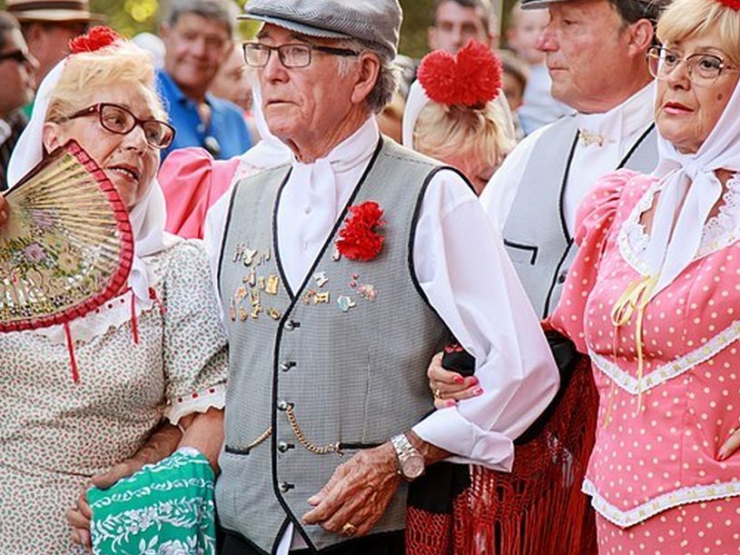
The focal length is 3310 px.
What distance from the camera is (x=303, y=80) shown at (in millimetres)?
7829

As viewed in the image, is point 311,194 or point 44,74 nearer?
point 311,194

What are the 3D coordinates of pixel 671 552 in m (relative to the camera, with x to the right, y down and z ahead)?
(0.65, 0.59, 7.12)

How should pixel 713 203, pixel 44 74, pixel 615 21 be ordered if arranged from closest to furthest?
pixel 713 203 < pixel 615 21 < pixel 44 74

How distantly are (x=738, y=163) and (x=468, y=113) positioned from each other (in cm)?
301

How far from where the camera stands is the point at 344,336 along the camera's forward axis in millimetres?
7548

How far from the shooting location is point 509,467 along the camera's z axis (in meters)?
7.71

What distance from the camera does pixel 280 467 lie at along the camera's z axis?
7.62m

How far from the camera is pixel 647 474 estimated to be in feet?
23.5

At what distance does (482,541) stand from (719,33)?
136 centimetres

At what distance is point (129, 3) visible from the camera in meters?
54.2

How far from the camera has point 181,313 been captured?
8.11 meters

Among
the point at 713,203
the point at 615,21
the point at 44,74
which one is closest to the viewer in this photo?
the point at 713,203

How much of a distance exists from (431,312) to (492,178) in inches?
81.5

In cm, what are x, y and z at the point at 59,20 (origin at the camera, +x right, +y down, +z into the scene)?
(-146, -121, 1559)

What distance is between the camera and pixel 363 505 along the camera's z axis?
24.6 feet

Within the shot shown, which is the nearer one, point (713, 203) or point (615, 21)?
point (713, 203)

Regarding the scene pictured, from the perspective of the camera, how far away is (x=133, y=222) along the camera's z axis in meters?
8.19

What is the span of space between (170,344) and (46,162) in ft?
2.23

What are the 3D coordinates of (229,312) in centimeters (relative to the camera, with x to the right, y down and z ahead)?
(-34, 9, 798)

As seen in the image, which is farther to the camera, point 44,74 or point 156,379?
point 44,74

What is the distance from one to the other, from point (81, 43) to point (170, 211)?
72.8 inches

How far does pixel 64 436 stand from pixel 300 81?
101cm
